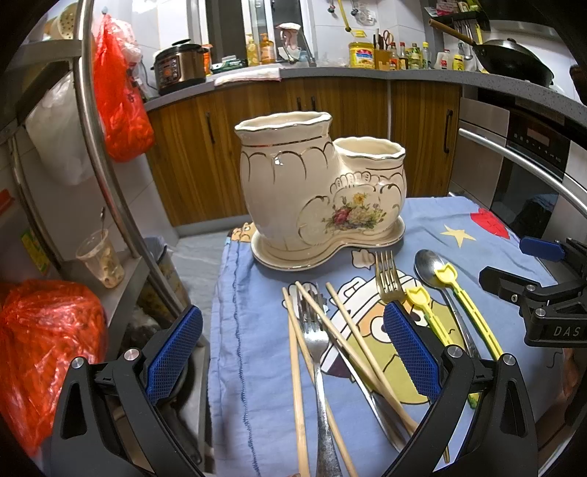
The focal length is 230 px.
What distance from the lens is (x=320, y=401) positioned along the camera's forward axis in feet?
0.43

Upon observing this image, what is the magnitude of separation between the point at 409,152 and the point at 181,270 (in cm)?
117.7

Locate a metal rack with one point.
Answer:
(99, 153)

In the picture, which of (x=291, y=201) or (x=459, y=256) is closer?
(x=291, y=201)

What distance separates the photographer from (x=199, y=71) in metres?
0.82

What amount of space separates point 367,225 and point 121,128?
0.84 meters

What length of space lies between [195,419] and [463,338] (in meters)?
0.59

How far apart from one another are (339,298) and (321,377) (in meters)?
0.08

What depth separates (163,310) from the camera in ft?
1.94

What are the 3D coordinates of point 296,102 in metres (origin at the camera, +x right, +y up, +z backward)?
(0.012, 0.603, -0.839)

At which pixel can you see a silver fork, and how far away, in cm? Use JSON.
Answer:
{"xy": [317, 349], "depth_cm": 16.9}

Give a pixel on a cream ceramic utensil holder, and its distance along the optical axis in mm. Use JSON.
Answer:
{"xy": [319, 191], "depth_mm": 178}

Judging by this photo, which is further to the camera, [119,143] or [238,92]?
[238,92]

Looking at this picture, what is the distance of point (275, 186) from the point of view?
0.17 m

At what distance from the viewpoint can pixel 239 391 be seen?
141 millimetres

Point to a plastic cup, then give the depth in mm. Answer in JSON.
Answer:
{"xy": [99, 257], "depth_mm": 262}

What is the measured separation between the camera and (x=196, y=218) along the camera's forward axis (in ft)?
3.73

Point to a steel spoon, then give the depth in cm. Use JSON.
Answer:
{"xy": [428, 264], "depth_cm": 22.0}

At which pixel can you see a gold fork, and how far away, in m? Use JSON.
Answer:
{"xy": [386, 278], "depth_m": 0.220}

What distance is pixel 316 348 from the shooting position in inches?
6.71

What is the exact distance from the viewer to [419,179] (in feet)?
2.60

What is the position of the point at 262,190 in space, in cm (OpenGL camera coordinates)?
(-2.5, 4.2, -17.6)

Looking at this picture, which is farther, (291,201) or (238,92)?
(238,92)
